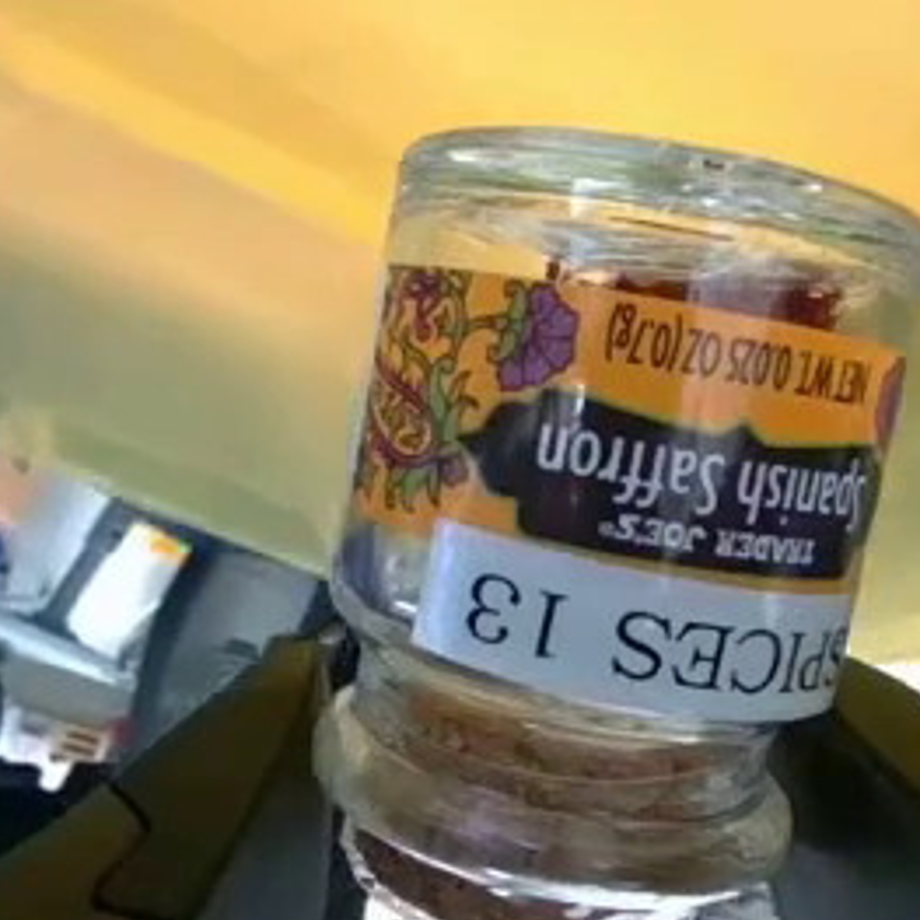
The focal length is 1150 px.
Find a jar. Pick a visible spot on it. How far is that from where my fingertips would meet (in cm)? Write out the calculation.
Where the fingertips would meet: at (561, 700), depth ≈ 10.9 cm
Jar: at (655, 295), depth ≈ 7.4 cm
Forward = object depth − fingertip depth = 7.4 − 10.9 = -3.5 cm
Right of the fingertips ≈ 0.3 cm
Down from the fingertips ≈ -3.2 cm
Total distance = √(forward² + right² + down²) = √((-3.5)² + 0.3² + (-3.2)²) = 4.8 cm
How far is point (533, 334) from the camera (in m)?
0.076
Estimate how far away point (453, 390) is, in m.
0.079
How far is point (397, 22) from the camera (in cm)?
17.6
